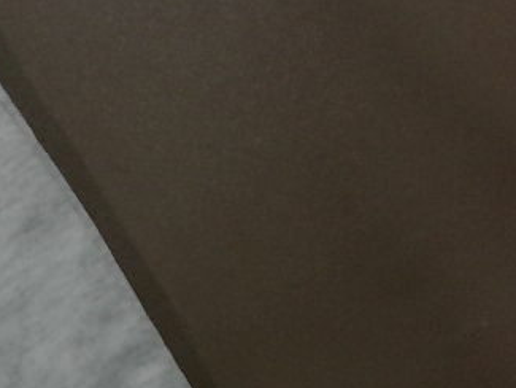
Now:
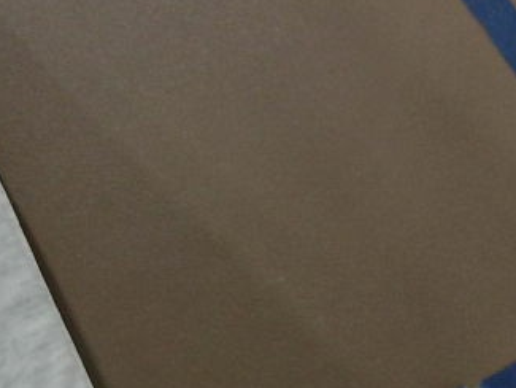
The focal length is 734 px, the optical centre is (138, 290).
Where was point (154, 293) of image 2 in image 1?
[308, 339]
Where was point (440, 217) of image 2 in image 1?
out of view
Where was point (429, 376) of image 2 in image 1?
out of view
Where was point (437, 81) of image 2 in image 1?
out of view
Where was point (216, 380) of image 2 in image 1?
out of view
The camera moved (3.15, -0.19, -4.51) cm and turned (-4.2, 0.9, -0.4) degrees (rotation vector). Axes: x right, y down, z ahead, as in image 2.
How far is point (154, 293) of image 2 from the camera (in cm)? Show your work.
Same point in image 1: (308, 339)
Lens distortion: small
Corrected for the turn = (308, 339) rotated by (4.2, -0.9, 0.4) degrees = (295, 286)
Shift in x = 295 - 154 = 141 px
Pixels from centre = 295 - 138 = 157 px
Depth = (focal length * move right - pixels from centre * move ahead) / shift = (734 * 3.15 - 157 * (-4.51)) / 141 = (2312.1 - (-708.07)) / 141 = 3020.17 / 141 = 21.4 cm
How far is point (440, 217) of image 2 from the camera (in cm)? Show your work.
Same point in image 1: out of view, so can't triangulate
Depth by eye ~ 19.9 cm
